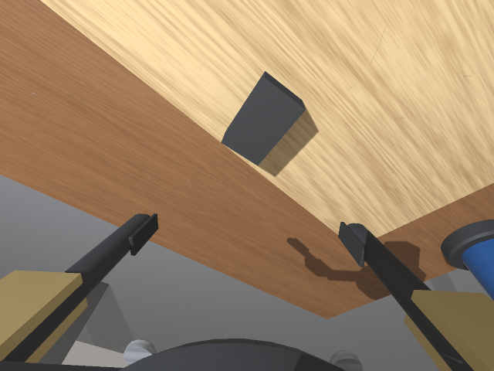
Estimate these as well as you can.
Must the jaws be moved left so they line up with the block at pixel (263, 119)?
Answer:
No
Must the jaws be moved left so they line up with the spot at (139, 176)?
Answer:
Yes
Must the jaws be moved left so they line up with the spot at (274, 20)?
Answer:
No
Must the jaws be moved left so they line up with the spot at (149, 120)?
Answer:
Yes
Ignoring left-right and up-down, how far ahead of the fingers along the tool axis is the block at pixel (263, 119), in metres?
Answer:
Estimated 0.100 m.
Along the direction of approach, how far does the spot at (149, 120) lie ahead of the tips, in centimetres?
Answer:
13.9 cm forward.
